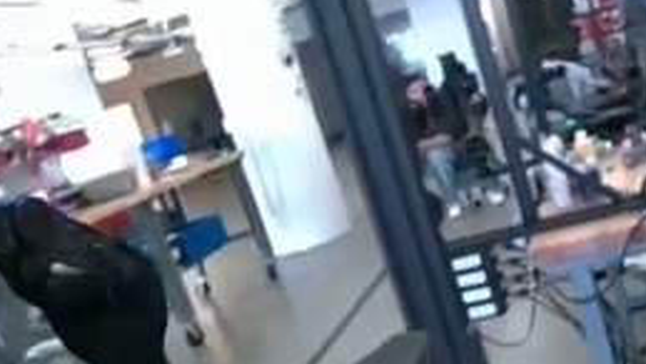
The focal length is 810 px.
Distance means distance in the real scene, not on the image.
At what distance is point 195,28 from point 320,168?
120.9cm

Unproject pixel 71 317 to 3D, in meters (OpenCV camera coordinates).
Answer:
(-0.180, 0.102, 0.647)

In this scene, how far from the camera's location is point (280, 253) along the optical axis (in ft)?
19.64

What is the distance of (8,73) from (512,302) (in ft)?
13.83

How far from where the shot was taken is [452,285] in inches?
22.66

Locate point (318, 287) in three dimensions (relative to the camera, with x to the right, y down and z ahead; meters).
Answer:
(-0.013, 0.672, 5.231)

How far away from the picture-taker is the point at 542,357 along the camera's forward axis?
3.11 meters

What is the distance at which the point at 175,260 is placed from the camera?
5.28 m

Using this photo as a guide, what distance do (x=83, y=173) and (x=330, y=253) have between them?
1.67 m

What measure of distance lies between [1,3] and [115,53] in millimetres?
664

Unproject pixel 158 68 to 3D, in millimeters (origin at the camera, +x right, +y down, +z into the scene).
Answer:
(-1021, -728, 5672)

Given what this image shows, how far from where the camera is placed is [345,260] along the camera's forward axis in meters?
5.53

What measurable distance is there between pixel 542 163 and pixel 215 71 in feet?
12.84

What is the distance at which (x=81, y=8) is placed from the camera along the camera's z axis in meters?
5.51

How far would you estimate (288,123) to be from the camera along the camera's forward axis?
18.875ft

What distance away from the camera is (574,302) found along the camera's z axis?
5.871 ft

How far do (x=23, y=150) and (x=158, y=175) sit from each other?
743mm

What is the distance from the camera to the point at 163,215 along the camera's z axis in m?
5.51
